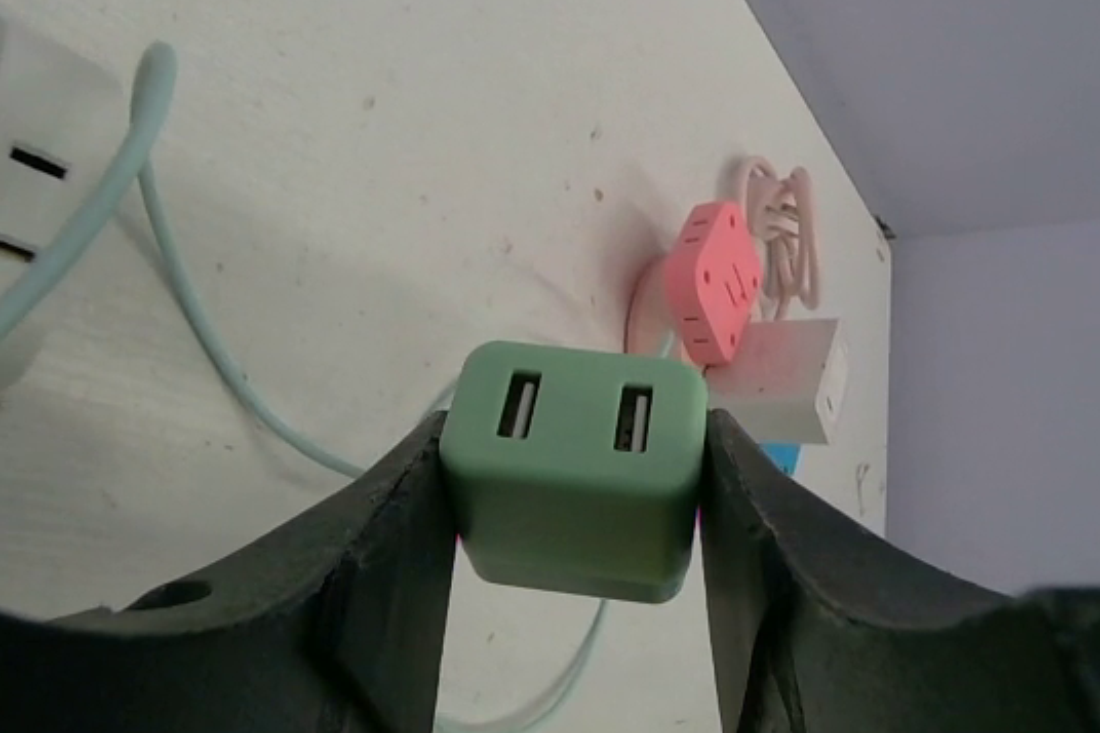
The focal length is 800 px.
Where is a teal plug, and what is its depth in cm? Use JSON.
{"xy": [571, 446], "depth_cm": 12.4}
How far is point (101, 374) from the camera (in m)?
0.17
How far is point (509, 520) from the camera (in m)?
0.13
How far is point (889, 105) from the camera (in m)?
0.66
